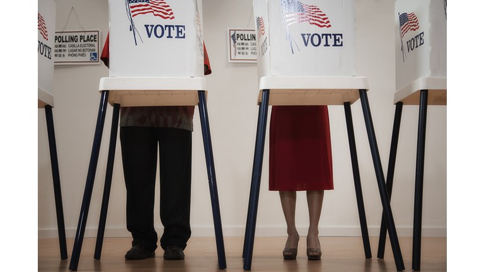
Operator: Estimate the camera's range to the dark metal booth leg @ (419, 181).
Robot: ~2.26 m
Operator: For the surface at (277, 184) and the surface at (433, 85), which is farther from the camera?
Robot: The surface at (277, 184)
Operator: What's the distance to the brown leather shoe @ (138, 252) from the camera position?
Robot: ~2.48 m
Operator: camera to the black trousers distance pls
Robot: ~2.54 m
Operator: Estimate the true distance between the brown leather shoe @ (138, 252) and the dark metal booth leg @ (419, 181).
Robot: ~1.50 m
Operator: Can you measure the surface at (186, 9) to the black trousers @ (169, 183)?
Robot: ~0.94 m
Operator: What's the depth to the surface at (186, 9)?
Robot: ~2.24 m
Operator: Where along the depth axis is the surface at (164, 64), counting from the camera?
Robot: ~2.21 m
